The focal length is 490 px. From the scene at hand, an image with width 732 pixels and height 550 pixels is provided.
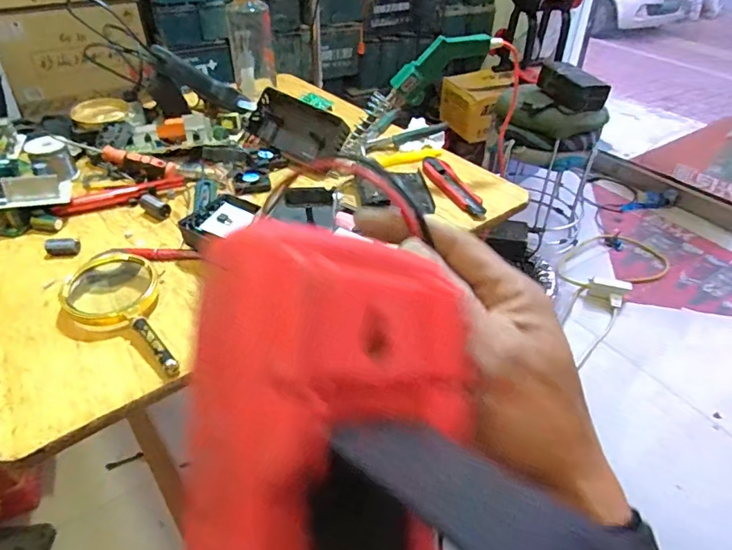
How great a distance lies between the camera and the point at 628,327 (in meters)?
1.239

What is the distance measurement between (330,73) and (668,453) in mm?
1440

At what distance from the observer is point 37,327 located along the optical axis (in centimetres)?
47.9

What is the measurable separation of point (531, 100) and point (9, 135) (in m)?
1.128

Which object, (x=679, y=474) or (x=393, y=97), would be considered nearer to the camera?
(x=393, y=97)

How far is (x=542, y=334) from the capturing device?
0.698 feet

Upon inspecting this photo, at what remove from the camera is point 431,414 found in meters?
0.171

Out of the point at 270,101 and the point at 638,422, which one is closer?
the point at 270,101

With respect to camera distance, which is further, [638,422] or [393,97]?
[638,422]

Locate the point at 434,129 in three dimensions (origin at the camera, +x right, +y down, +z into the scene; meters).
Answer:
(0.111, -0.235, 0.793)

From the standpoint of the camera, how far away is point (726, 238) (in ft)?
4.942

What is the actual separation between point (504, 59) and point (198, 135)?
129.0cm

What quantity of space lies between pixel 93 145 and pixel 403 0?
125.9 cm

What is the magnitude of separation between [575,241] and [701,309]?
366mm

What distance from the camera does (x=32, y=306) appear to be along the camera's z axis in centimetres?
49.9

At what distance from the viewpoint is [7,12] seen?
1176 mm

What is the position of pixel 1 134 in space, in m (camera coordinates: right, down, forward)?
(-0.493, -0.191, 0.663)

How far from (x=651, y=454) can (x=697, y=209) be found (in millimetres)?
873

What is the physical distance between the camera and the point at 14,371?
1.437 feet

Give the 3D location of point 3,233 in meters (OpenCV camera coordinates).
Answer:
(-0.439, -0.050, 0.593)

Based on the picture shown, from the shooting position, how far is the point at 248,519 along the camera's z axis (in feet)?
0.413

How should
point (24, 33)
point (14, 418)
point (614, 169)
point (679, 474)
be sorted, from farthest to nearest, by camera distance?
point (614, 169) > point (24, 33) > point (679, 474) > point (14, 418)

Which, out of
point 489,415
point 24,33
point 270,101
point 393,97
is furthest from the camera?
point 24,33
